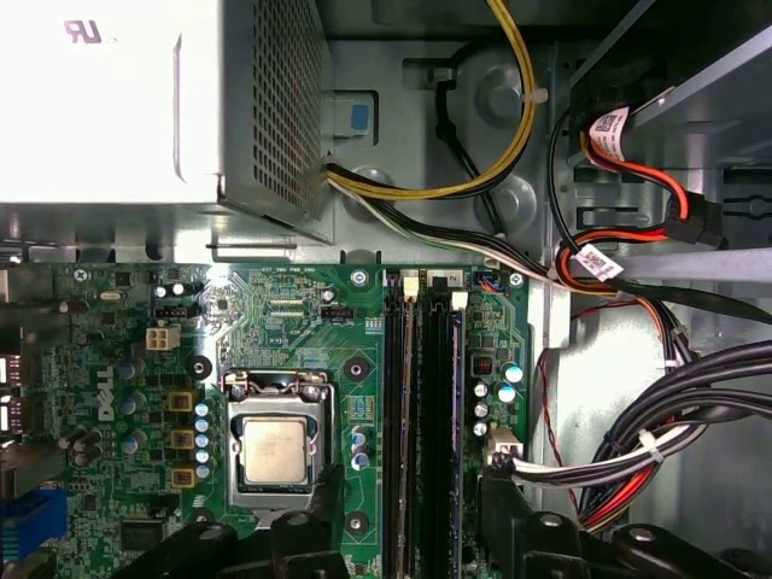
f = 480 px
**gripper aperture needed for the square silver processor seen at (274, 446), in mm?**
Around 30mm.

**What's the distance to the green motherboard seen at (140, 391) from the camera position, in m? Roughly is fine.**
Around 0.23m.

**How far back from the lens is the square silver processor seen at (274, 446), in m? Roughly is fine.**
Around 0.22m.

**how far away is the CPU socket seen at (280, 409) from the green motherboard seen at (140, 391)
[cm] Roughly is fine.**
Around 7cm.

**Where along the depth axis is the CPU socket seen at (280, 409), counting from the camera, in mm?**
Around 222mm.

